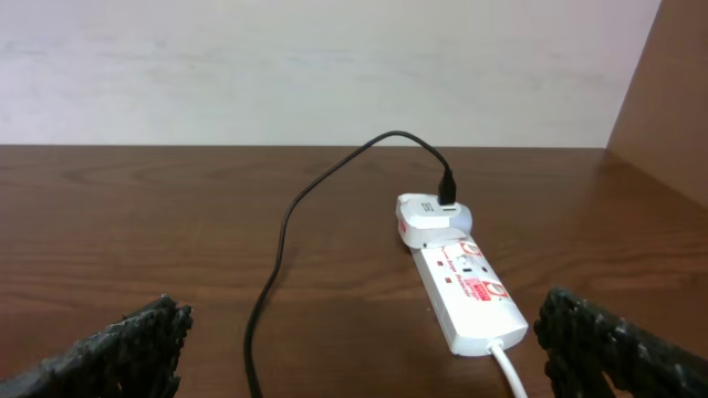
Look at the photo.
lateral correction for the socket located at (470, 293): Right.
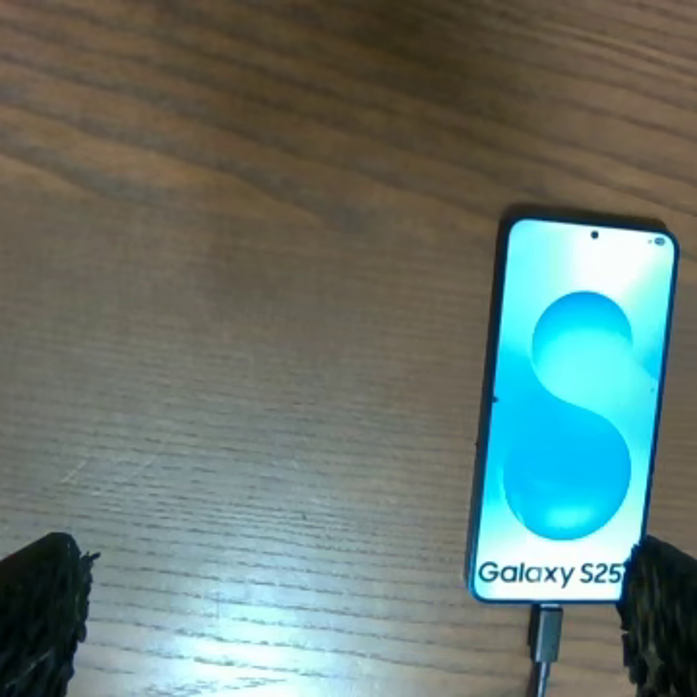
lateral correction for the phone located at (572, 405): Right.
